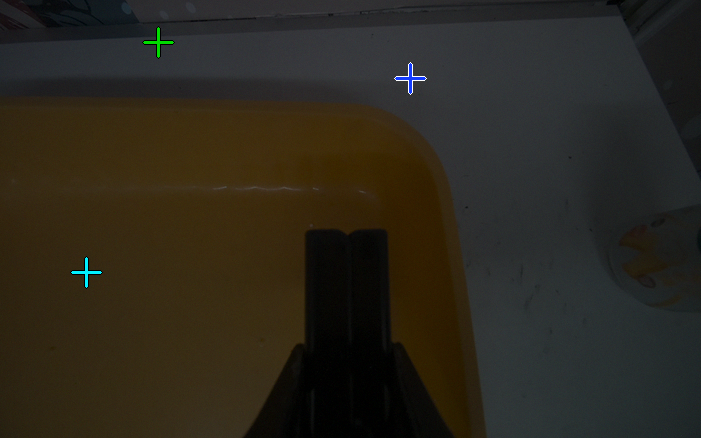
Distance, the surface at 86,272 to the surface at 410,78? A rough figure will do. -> 0.29 m.
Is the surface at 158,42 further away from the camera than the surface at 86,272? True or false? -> True.
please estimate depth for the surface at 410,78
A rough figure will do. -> 0.23 m.
